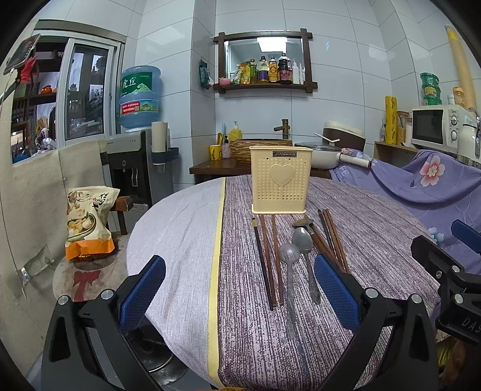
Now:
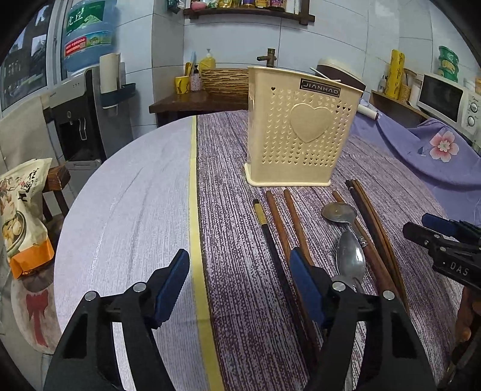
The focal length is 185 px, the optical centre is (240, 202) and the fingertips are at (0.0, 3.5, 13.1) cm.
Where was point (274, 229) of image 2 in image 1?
[260, 230]
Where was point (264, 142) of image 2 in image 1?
[258, 188]
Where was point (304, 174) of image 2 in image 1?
[285, 206]
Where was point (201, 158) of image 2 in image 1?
[226, 201]
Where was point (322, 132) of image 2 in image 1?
[290, 179]
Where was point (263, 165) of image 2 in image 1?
[259, 201]
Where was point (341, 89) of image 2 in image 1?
[297, 152]
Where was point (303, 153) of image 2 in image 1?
[281, 192]
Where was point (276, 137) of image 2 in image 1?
[264, 184]
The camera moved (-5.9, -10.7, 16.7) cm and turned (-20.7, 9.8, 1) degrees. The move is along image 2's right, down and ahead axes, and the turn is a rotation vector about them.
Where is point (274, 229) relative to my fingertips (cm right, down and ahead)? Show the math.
In image 1: (260, 230)
Lens distortion: small
With the camera's turn undone = (260, 230) rotated by (20.7, -9.8, -1) degrees = (228, 162)
Shift in y = 162 − 229 = -67 px
Pixels from centre = 162 − 202 = -40 px
Depth = (focal length × move down − pixels from centre × move ahead) ÷ shift = (185 × (-10.7) − (-40) × 16.7) ÷ (-67) = (-1979.5 − (-668)) ÷ (-67) = -1311.5 ÷ (-67) = 19.6 cm
Right of the camera ≈ 3.7 cm
Down from the camera ≈ 3.0 cm
Offset = (right, down, depth) − fingertips = (3.7, 3.0, 19.6) − (0.0, 3.5, 13.1) = (3.7, -0.5, 6.5) cm
If I closed now, would that point be between the fingertips? no
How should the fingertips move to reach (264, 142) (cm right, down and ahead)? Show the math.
In image 1: (258, 188)
Lens distortion: small
With the camera's turn undone = (258, 188) rotated by (20.7, -9.8, -1) degrees = (225, 115)
Shift in x = 225 − 264 = -39 px
Pixels from centre = 225 − 240 = -15 px
Depth = (focal length × move right − pixels from centre × move ahead) ÷ shift = (185 × (-5.9) − (-15) × 16.7) ÷ (-39) = (-1091.5 − (-250.5)) ÷ (-39) = -841 ÷ (-39) = 21.6 cm
Right of the camera ≈ 2.9 cm
Down from the camera ≈ -7.3 cm
Offset = (right, down, depth) − fingertips = (2.9, -7.3, 21.6) − (0.0, 3.5, 13.1) = (2.9, -10.8, 8.5) cm
If I closed now, would that point be between the fingertips? no
